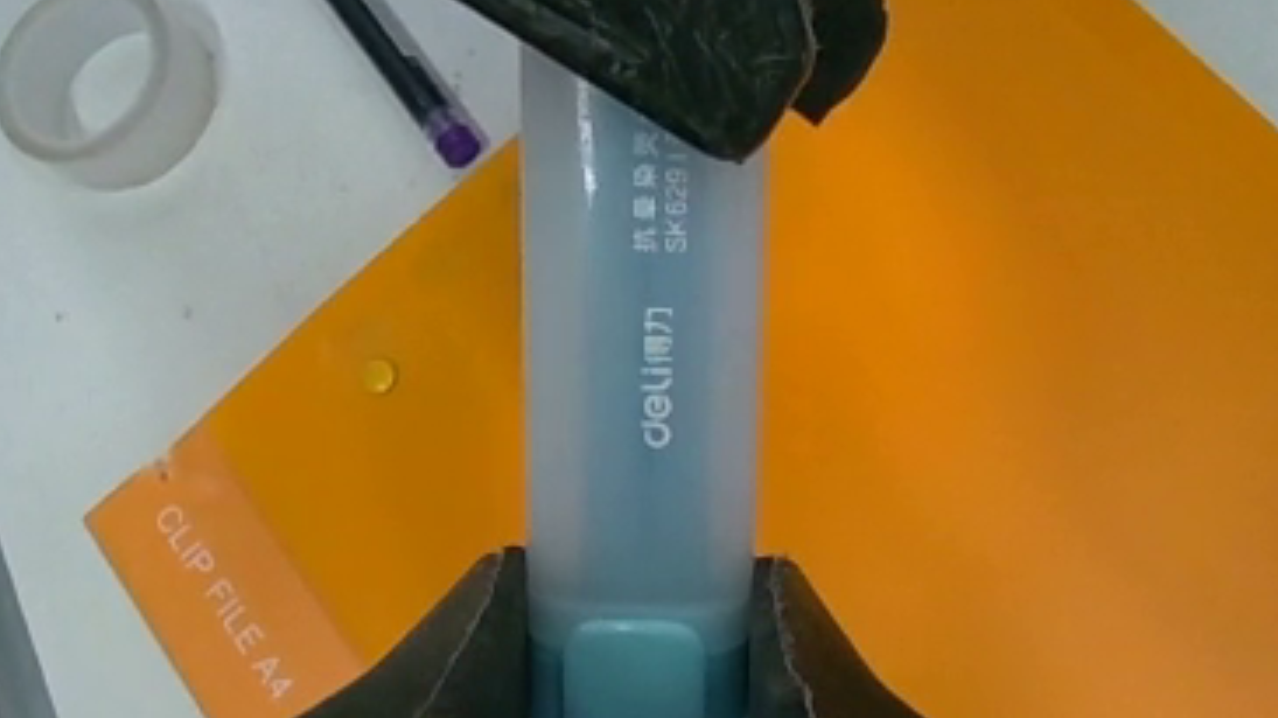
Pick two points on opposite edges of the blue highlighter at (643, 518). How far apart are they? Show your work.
True span ≈ 2.2 cm
Opposite edges: (526, 518), (754, 518)
Span in pixels = 754 - 526 = 228 px
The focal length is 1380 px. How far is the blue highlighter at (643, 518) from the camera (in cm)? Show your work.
Distance from the camera = focal length * true span / span in pixels = 1380 * 2.2 / 228 = 13.3 cm
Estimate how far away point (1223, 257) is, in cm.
27.0
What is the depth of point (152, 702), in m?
0.317
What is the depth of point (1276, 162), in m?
0.273
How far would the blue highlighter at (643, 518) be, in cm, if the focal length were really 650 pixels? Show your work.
Distance from the camera = focal length * true span / span in pixels = 650 * 2.2 / 228 = 6.3 cm
